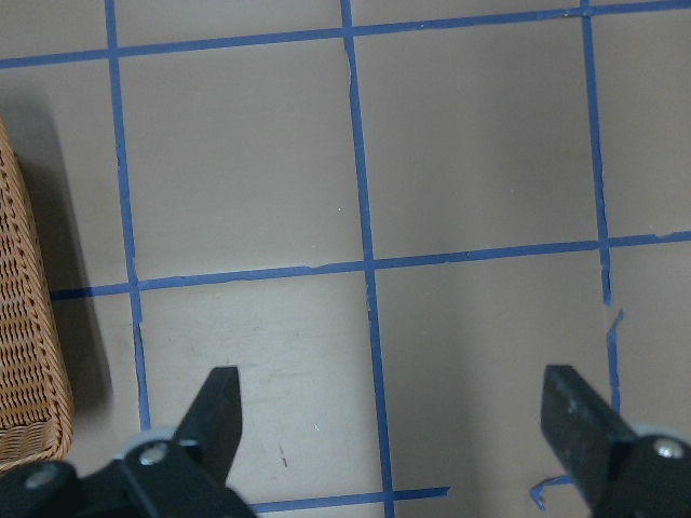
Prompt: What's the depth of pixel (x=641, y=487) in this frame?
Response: 8.5 cm

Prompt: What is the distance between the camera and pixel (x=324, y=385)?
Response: 51.7 cm

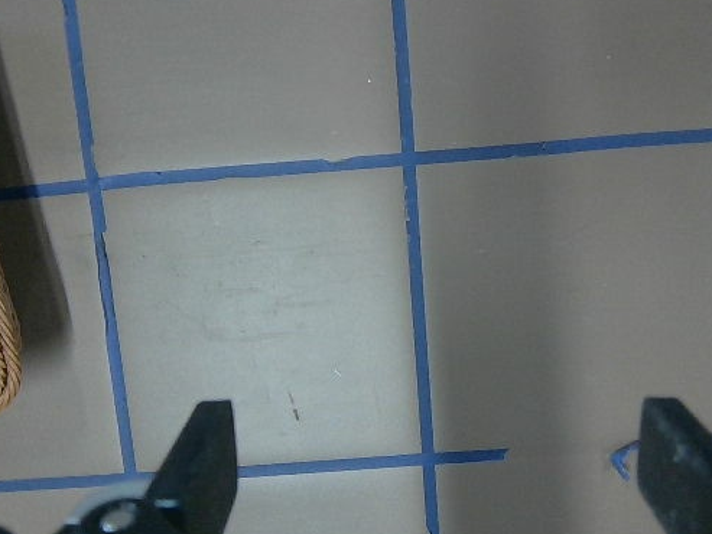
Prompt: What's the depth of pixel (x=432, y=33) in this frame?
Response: 49.0 cm

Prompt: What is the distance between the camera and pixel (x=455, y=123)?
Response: 50.0 cm

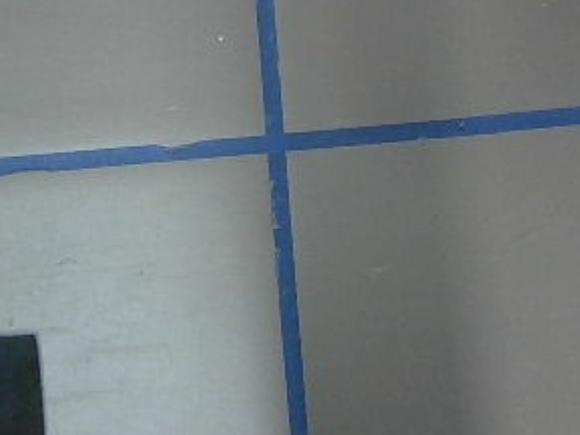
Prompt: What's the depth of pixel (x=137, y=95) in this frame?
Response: 50.4 cm

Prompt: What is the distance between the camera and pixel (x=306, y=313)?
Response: 52.2 cm

